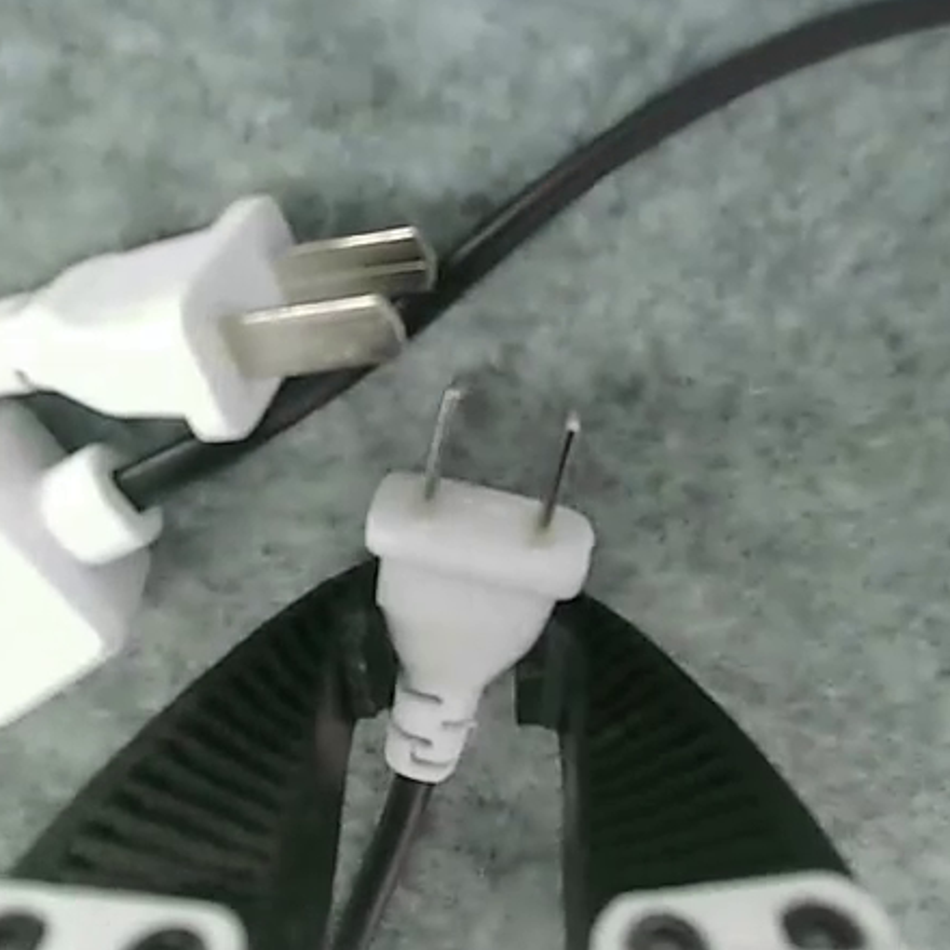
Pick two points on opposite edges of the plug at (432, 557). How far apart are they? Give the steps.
Physical span ~ 2.4 cm
Opposite edges: (370, 514), (540, 633)
Span in the image = sqrt((540 - 370)**2 + (633 - 514)**2) = 208 px
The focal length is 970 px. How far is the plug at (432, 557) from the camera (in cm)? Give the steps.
Depth = focal length * physical span / span in the image = 970 * 2.4 / 208 = 11.2 cm
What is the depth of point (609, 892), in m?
0.079
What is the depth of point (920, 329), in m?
0.103
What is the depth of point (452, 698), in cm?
11.8
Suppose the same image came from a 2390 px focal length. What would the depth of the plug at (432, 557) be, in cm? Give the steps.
Depth = focal length * physical span / span in the image = 2390 * 2.4 / 208 = 27.6 cm
